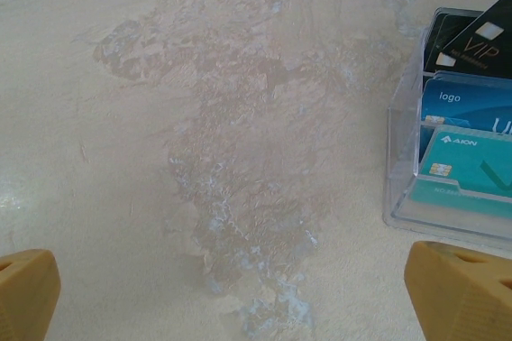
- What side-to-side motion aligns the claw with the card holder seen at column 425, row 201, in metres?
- 0.124 m right
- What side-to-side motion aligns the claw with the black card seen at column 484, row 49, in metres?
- 0.149 m right
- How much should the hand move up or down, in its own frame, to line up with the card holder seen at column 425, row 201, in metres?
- 0.063 m down
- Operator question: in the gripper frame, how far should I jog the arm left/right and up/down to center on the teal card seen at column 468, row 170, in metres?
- 0.141 m right and 0.038 m down
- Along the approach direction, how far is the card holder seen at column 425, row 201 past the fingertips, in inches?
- 4.3 in
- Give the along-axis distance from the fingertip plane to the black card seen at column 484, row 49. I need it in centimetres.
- 13.5 cm
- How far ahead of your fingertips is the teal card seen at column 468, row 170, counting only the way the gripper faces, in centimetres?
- 10.5 cm
